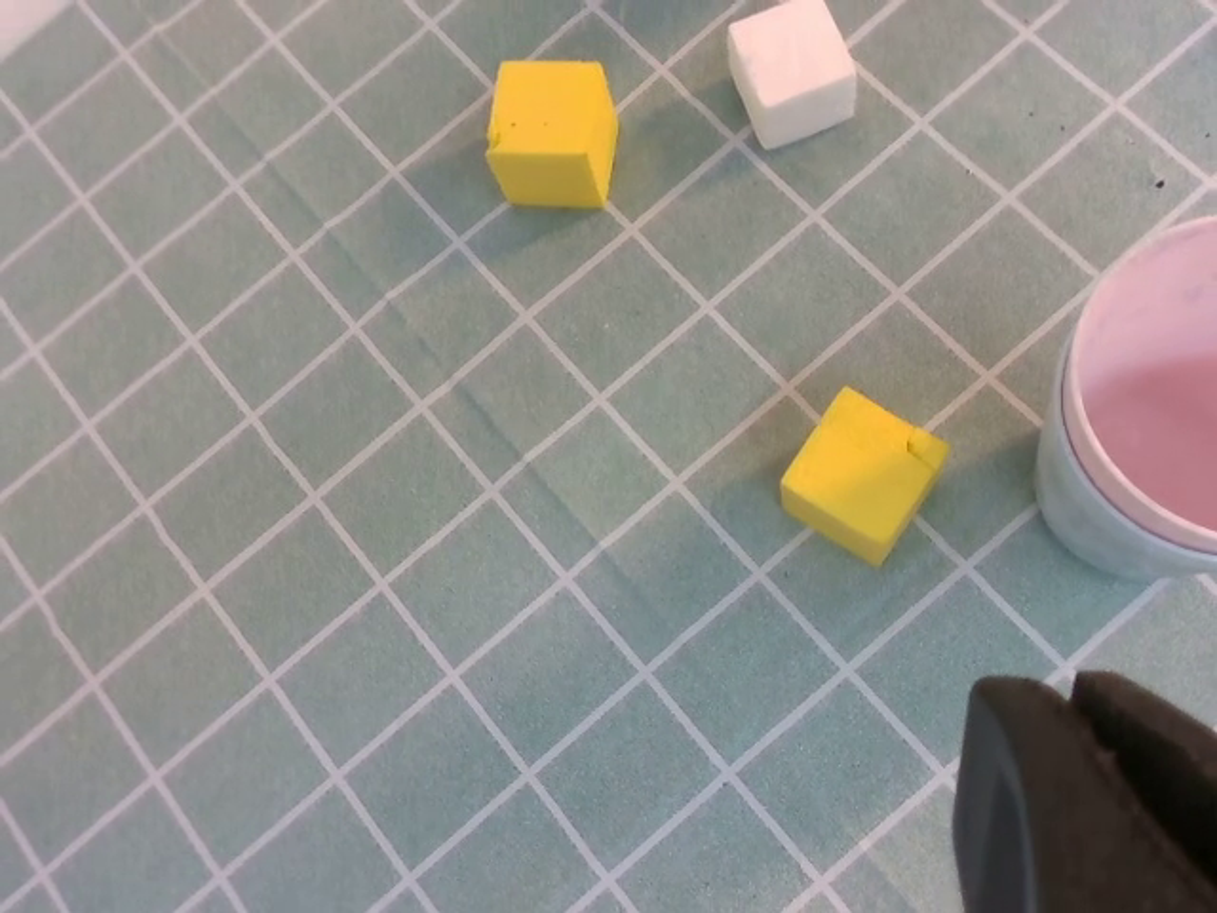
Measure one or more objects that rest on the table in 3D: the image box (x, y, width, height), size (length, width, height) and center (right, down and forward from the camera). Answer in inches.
- yellow cube: [487, 61, 131, 146], [1.5, 1.4, 1.5], [-0.7, -4.2, 15.7] in

